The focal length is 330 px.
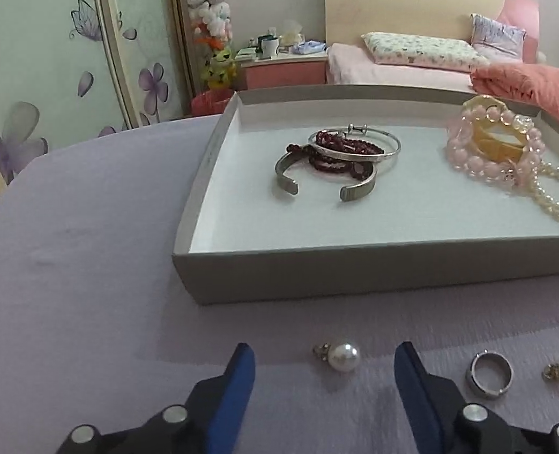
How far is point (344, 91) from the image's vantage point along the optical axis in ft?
0.93

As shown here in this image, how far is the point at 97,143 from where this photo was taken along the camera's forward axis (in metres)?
0.35

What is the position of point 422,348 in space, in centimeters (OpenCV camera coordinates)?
(6.1, 5.2, 12.5)

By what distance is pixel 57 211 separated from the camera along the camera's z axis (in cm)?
24.8

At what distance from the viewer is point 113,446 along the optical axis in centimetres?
6.4

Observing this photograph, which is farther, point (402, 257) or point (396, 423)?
point (402, 257)

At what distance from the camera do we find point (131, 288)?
0.17m

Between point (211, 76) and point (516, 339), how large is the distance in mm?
2060

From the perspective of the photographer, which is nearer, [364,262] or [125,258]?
[364,262]

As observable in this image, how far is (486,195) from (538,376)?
13.5 centimetres

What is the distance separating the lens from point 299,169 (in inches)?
9.16

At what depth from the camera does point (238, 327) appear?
0.14 m

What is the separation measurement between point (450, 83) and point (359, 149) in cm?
141.4

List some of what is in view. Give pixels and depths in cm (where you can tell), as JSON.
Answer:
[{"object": "lilac cloth", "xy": [59, 307], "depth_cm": 16.7}, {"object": "grey tray", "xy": [413, 264], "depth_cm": 13.3}, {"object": "pearl earring", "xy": [339, 355], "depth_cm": 12.0}, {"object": "silver ring", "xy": [489, 379]}]

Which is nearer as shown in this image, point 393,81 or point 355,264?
point 355,264

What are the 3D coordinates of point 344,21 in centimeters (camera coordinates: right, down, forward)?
(34.3, -127.2, 170.4)

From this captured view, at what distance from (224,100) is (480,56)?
4.698 ft

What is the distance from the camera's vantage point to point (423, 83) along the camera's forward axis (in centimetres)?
126.4
